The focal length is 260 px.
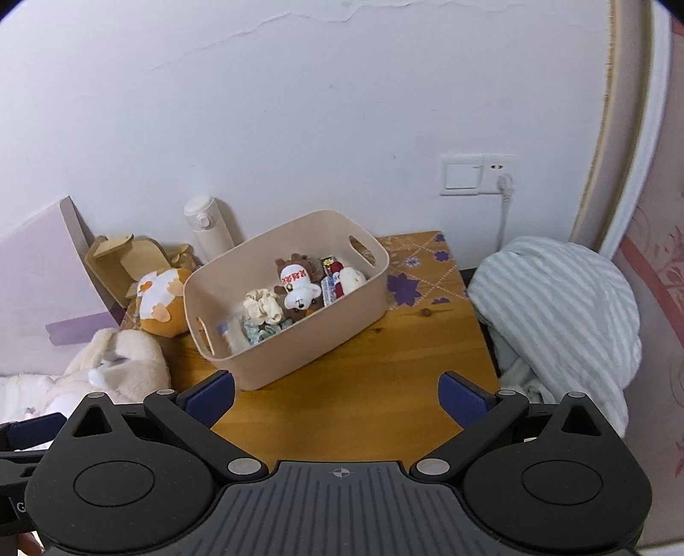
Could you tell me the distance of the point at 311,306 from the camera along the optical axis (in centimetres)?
43.0

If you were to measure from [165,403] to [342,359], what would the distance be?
0.354 m

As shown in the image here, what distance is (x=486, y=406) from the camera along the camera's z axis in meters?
0.082

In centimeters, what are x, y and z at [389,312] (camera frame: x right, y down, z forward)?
(8.7, 4.4, 47.4)

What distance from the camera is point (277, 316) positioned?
0.417m

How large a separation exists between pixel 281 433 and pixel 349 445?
9.7 centimetres

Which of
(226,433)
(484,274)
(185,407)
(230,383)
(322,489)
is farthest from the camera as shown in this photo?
(484,274)

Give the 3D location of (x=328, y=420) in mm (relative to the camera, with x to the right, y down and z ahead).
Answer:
(-18, 189, 342)

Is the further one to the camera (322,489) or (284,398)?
(284,398)

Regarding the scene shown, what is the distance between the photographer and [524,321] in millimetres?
389

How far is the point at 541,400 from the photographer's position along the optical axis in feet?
1.060

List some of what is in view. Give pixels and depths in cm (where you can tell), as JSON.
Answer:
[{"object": "white bottle", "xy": [210, 231]}, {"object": "large cream cat plush", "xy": [115, 364]}, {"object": "green-grey scrunchie", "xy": [259, 332]}, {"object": "beige plastic bin", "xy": [274, 364], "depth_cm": 35.3}, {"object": "wooden table", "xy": [385, 364]}, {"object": "cream scrunchie", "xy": [263, 305]}]

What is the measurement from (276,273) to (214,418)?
0.406m

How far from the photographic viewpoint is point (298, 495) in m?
0.044

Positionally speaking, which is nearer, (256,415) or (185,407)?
(185,407)

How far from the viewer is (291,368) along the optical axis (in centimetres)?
38.3

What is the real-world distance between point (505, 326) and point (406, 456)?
288 millimetres

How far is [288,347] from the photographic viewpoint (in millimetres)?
347
